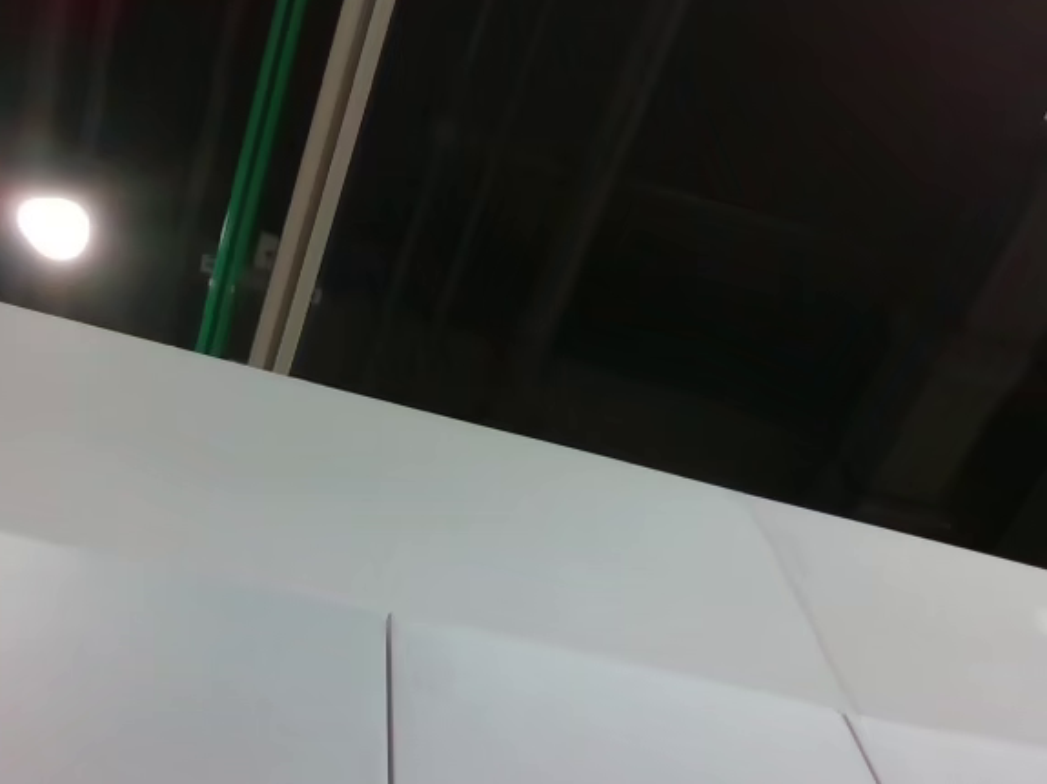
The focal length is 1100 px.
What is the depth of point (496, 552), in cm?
98.1
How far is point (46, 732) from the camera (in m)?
0.638
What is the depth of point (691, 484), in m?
1.257
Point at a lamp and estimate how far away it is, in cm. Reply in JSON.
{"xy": [55, 226], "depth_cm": 232.2}
